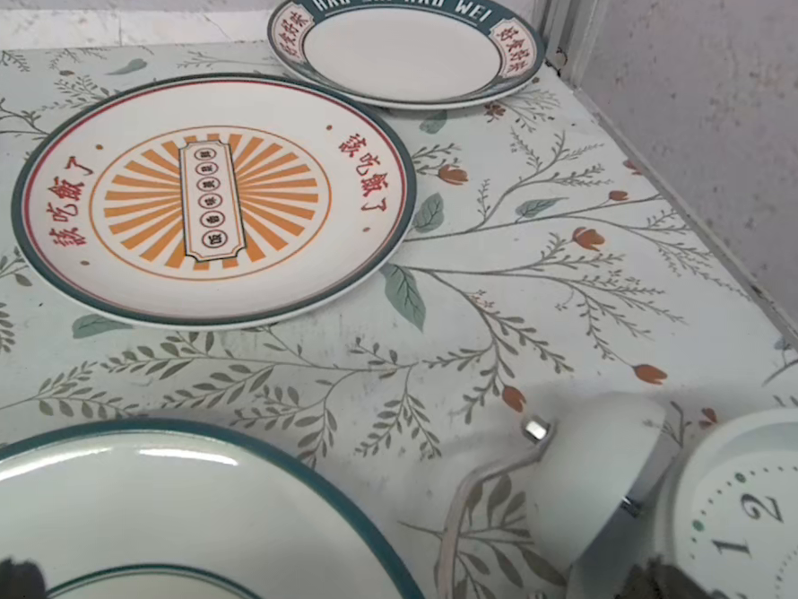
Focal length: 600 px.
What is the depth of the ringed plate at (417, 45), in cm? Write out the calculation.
Real size ~ 17.8 cm
Edges: (268, 38), (542, 50)
Apparent size = sqrt((542 - 268)**2 + (50 - 38)**2) = 274 px
Depth = focal length * real size / apparent size = 600 * 17.8 / 274 = 39.0 cm
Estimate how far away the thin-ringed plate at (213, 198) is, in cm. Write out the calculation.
Real size ~ 17.5 cm
Edges: (13, 201), (413, 201)
Apparent size = 413 - 13 = 400 px
Depth = focal length * real size / apparent size = 600 * 17.5 / 400 = 26.2 cm
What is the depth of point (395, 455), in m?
0.204
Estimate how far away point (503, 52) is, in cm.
40.5
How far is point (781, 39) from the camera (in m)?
0.317
